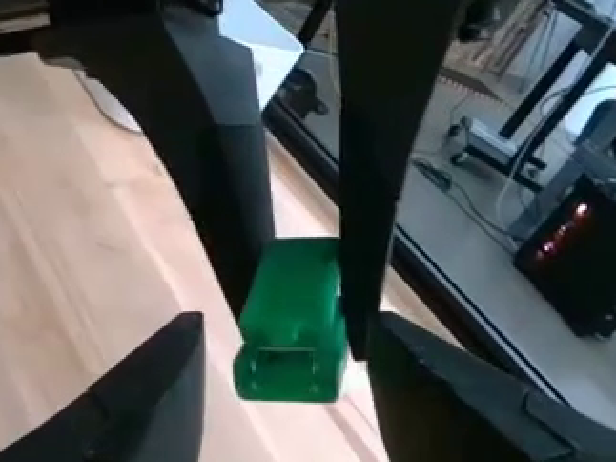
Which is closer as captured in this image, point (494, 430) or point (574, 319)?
point (494, 430)

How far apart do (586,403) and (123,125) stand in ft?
7.39

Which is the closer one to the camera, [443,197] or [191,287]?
[191,287]

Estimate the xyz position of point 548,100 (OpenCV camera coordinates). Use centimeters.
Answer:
(131.6, -72.6, 359.5)

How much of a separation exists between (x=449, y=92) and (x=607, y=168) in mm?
1540

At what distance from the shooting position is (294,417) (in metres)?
0.28

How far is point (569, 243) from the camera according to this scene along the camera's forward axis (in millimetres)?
2718

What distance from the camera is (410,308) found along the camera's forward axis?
408 millimetres

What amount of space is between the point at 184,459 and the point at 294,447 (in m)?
0.20

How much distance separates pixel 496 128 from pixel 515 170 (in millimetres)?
372

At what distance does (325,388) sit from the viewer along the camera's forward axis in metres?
0.11

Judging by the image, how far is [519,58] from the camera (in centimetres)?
394.1

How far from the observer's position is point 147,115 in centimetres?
12.0

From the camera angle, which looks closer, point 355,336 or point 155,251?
point 355,336

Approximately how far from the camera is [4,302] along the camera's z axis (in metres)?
0.24

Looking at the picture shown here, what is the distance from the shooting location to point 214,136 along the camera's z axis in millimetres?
120

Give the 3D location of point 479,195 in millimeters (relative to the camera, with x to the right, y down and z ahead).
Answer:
(876, -184, 3337)

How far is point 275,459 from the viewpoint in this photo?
0.26 m

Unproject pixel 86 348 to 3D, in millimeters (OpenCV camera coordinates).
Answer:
(-93, 49, 250)

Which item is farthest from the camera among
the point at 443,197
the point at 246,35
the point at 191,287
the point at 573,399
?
the point at 443,197

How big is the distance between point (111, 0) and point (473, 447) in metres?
0.10

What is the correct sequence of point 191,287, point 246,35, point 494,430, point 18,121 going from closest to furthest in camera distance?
point 494,430, point 191,287, point 18,121, point 246,35
